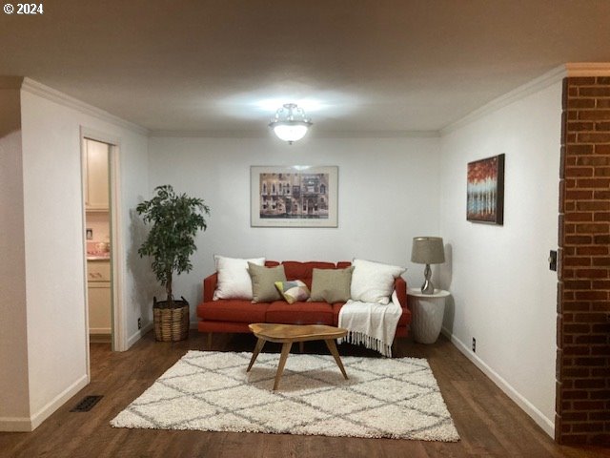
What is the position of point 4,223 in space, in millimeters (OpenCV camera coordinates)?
(-1958, -34, 3408)

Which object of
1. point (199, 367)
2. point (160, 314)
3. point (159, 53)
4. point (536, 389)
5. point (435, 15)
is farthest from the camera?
point (160, 314)

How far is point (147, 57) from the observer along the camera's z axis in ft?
9.41

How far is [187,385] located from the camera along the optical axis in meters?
4.20

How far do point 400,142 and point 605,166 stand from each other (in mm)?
3182

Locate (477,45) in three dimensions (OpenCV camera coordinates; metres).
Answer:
(0.87, -0.93, 2.64)

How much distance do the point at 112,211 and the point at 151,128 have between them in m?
1.23

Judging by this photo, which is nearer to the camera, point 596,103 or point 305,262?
point 596,103

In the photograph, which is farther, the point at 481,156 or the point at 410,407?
the point at 481,156

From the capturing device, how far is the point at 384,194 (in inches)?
245

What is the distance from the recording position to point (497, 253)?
4289mm

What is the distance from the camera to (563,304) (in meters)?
3.18

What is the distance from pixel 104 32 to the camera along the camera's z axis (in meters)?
2.42

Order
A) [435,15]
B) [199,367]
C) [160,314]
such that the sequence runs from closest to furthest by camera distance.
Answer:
[435,15], [199,367], [160,314]

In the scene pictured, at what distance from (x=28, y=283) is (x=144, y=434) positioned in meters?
1.25

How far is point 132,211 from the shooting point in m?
5.53

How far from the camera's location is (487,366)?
177 inches

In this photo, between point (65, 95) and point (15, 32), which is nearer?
point (15, 32)

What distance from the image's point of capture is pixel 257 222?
6.26 metres

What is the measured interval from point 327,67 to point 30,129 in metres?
2.03

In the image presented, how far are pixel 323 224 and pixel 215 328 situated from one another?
1.85 m

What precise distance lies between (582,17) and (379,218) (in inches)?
161

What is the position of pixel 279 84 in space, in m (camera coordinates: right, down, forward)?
(-0.17, -0.97, 3.53)
